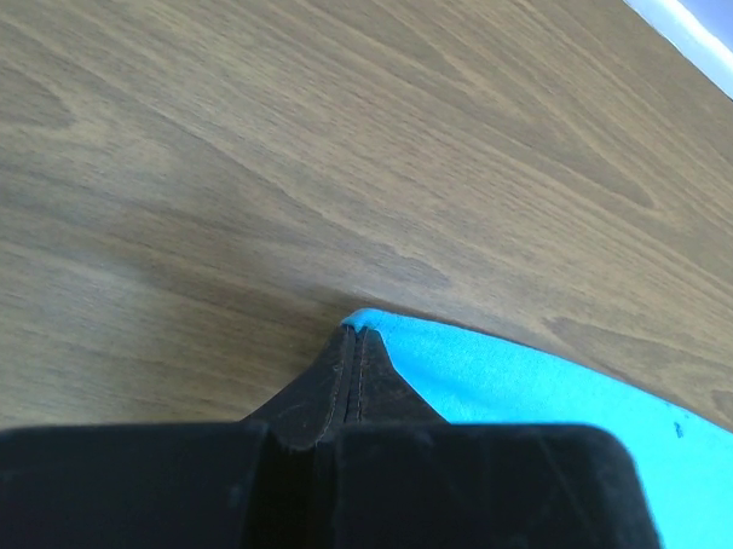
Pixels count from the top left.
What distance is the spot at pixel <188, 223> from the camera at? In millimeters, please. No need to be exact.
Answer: Seen from the camera, the spot at pixel <188, 223> lies at a depth of 151 millimetres.
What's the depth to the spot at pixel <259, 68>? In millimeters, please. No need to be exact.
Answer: The camera is separated from the spot at pixel <259, 68> by 156 millimetres.
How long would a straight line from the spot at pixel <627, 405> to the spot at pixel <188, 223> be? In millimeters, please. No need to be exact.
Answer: The distance separating the spot at pixel <627, 405> and the spot at pixel <188, 223> is roughly 207 millimetres.
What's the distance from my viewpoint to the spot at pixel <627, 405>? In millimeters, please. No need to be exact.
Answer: Relative to the camera, the spot at pixel <627, 405> sits at a depth of 218 millimetres.
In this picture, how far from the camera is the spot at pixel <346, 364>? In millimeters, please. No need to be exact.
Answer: The z-distance from the camera to the spot at pixel <346, 364> is 109 millimetres.
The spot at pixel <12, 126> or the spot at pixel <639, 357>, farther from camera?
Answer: From the camera's viewpoint, the farther of the spot at pixel <12, 126> and the spot at pixel <639, 357> is the spot at pixel <639, 357>.
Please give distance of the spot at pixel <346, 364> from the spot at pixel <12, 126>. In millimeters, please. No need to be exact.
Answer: Measured in 3D, the distance from the spot at pixel <346, 364> to the spot at pixel <12, 126> is 115 millimetres.
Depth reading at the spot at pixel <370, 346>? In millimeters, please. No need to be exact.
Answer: The range from the camera to the spot at pixel <370, 346> is 122 millimetres.
